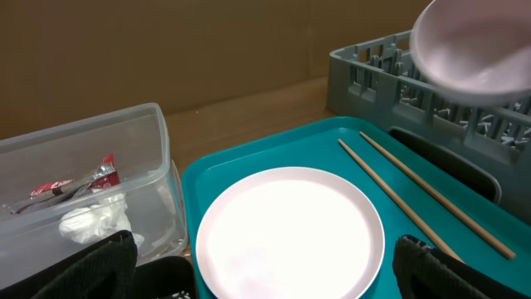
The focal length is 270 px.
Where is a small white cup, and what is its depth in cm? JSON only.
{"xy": [470, 34], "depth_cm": 25.5}
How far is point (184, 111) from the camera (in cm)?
59.7
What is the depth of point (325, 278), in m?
0.24
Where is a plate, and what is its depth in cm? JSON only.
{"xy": [290, 243], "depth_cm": 27.8}
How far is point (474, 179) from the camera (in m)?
0.30
